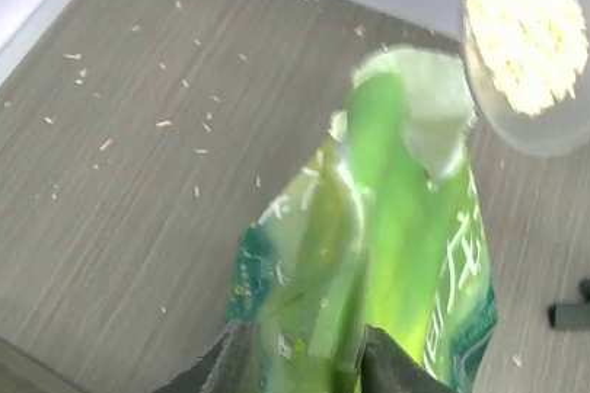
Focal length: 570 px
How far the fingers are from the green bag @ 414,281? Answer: about 73 mm
